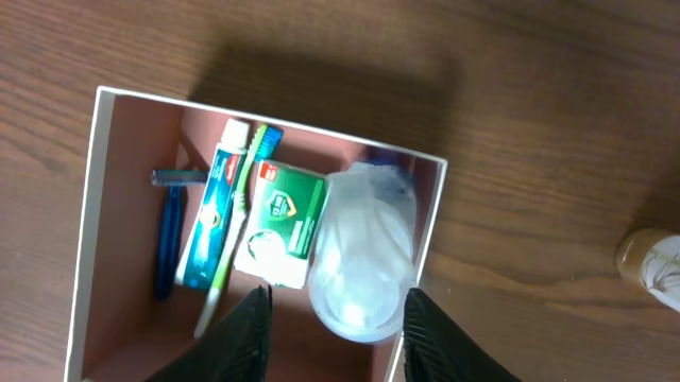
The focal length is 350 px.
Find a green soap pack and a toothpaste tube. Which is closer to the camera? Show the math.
Green soap pack: pixel (289, 197), depth ≈ 24.7 cm
Toothpaste tube: pixel (202, 253), depth ≈ 27.2 cm
Compare the depths: 24.7 < 27.2
Closer: green soap pack
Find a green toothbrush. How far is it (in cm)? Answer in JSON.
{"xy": [266, 141], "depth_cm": 26.2}
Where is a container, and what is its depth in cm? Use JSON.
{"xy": [156, 132], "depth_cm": 24.3}
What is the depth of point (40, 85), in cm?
28.1
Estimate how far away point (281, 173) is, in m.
0.25
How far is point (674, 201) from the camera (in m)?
0.26
